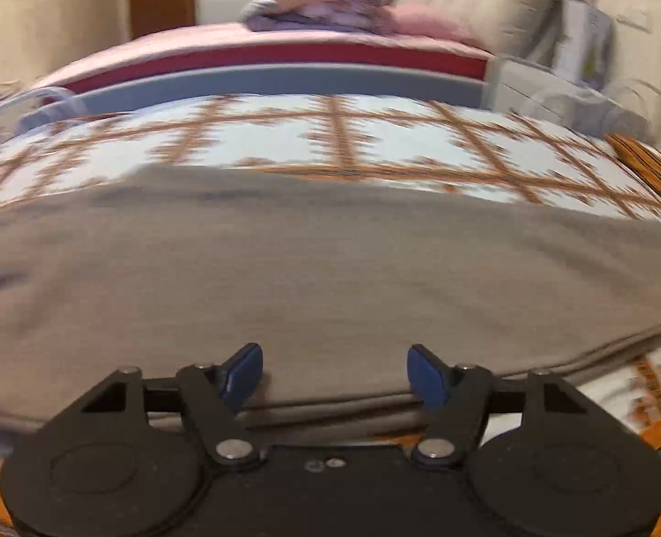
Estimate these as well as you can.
How far from the camera would you say the spot at pixel 292,153 is?
A: 34.8 cm
B: 23.7 cm
C: 16.2 cm

A: 34.8 cm

How far off is the spot at pixel 226,261 from whoever took this picture?
A: 21.2 cm
B: 46.0 cm
C: 99.8 cm

A: 21.2 cm

Of the two, the spot at pixel 493,339 and the spot at pixel 550,273, which is closest to the camera?
A: the spot at pixel 550,273
B: the spot at pixel 493,339

B: the spot at pixel 493,339

If you measured straight from the spot at pixel 537,71 to the spot at pixel 493,339 with a ruler, what would you get?
A: 107.8 cm
B: 59.8 cm
C: 350.5 cm
D: 194.3 cm

A: 107.8 cm

